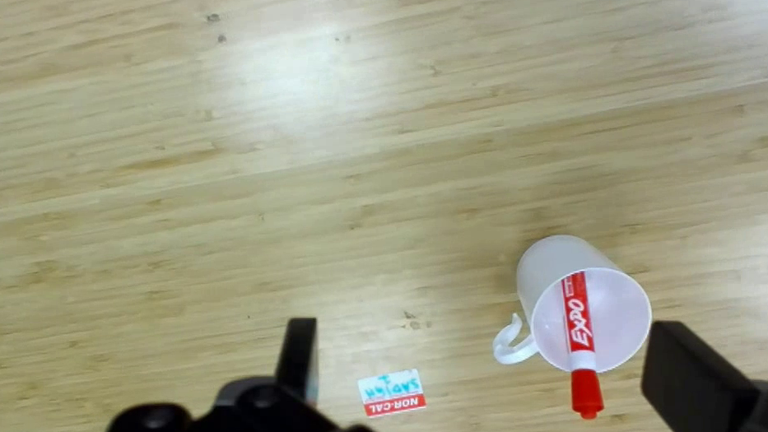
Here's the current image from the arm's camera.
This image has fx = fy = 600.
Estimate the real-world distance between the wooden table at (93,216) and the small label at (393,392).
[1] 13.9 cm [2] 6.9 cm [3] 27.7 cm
[3]

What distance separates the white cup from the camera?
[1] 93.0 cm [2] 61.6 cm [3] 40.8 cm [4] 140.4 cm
[3]

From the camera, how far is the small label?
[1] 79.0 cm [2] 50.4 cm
[2]

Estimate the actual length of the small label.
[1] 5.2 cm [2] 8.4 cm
[1]

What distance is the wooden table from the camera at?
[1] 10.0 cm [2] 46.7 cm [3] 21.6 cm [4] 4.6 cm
[2]

